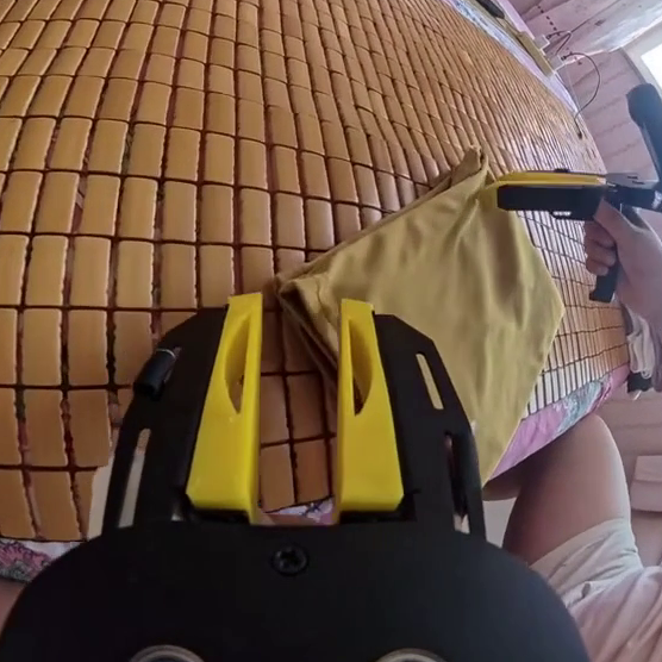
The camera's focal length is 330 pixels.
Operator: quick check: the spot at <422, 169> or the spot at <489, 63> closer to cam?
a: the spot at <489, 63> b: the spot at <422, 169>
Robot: b
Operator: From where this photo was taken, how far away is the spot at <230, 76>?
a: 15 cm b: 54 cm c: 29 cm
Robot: c
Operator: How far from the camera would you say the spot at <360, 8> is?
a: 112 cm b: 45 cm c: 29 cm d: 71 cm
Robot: b
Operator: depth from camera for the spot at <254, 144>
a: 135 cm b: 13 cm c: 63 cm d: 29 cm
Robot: d
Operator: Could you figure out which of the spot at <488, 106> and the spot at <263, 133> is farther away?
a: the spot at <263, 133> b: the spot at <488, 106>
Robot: b
